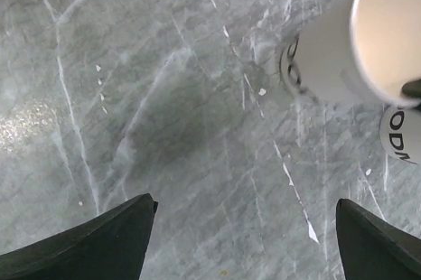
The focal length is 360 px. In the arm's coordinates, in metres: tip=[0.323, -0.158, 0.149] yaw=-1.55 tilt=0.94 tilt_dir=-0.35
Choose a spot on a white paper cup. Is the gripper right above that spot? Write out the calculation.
White paper cup: at (367, 34)
Spot straight below the gripper: (171, 180)
Error right in the image ≈ 0.133 m
Error up in the image ≈ 0.114 m
Image right, in the arm's axes = (cos(yaw), sin(yaw)) = (cos(-1.55), sin(-1.55)) = (0.021, -1.000)
Image up, in the arm's axes = (-sin(yaw), cos(yaw)) = (1.000, 0.021)
Move = error right · image right + error up · image up = 0.133 · (0.021, -1.000) + 0.114 · (1.000, 0.021) = (0.117, -0.131) m
Goal = tip + move = (0.323, -0.158) + (0.117, -0.131) = (0.440, -0.289) m
Length of the move = √(0.117² + (-0.131)²) = 0.176 m
Lined up (within 0.02 m)? 0.176 ≥ 0.02, so no
